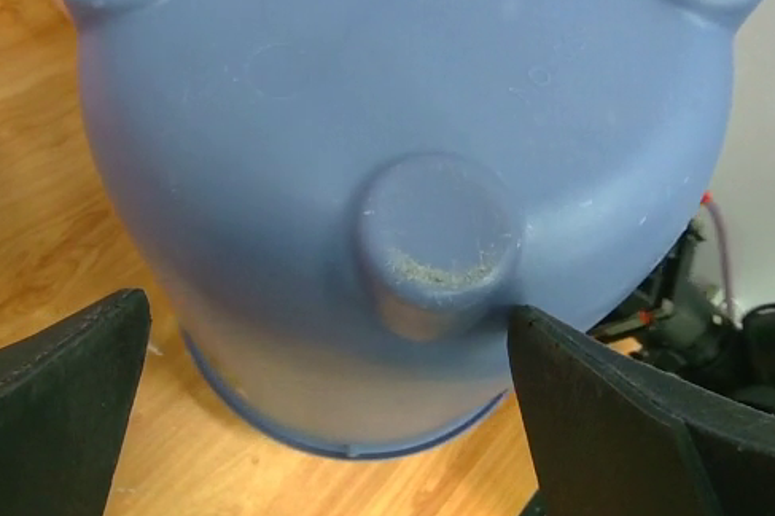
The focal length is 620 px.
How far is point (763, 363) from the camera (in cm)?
39.7
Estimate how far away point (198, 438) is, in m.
0.404
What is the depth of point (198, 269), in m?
0.155
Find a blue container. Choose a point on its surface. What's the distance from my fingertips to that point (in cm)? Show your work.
Where the fingertips would meet: at (324, 311), depth: about 14.9 cm
Blue container: at (408, 88), depth: about 14.8 cm
Forward = object depth - fingertip depth = 14.8 - 14.9 = -0.1 cm
Right of the fingertips: about 2.0 cm
Down from the fingertips: about -5.3 cm
Straight-line distance = sqrt(forward^2 + right^2 + down^2) = sqrt((-0.1)^2 + 2.0^2 + (-5.3)^2) = 5.7 cm
